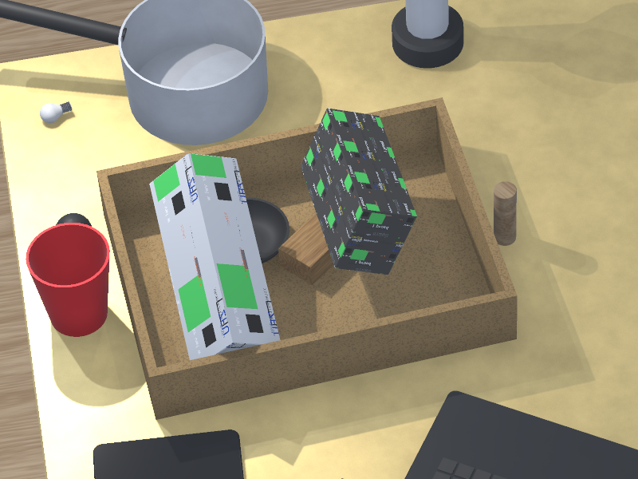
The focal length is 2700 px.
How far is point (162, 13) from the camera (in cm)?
318.1
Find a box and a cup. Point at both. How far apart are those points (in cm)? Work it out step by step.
Box: pixel (213, 256), depth ≈ 285.2 cm
Cup: pixel (72, 276), depth ≈ 297.4 cm
Gap in the image plane ≈ 16.2 cm
Depth gap = 297.4 - 285.2 = 12.2 cm
Straight-line distance = √(gap in the image plane² + depth gap²) = √(16.2² + 12.2²) = 20.3 cm
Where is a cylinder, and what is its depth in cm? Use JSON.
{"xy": [505, 213], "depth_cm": 296.5}
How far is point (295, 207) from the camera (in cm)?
305.5
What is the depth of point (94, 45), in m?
4.30
